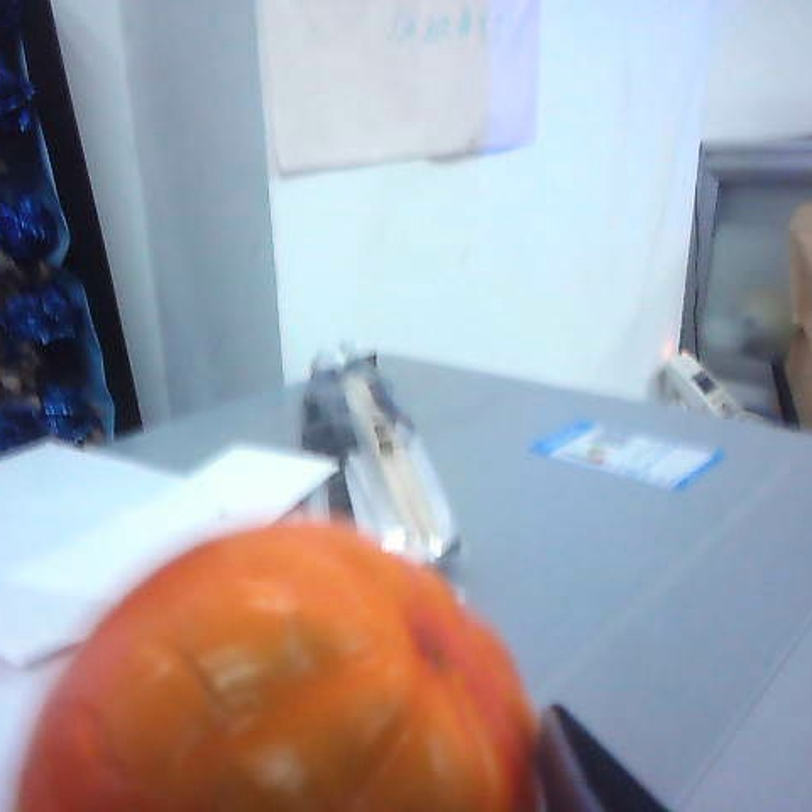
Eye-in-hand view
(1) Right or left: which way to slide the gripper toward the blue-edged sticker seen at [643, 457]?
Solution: right
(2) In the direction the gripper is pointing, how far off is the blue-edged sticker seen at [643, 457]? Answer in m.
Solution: 0.207
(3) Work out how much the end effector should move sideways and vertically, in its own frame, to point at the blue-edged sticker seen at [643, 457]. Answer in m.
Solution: right by 0.143, then down by 0.094
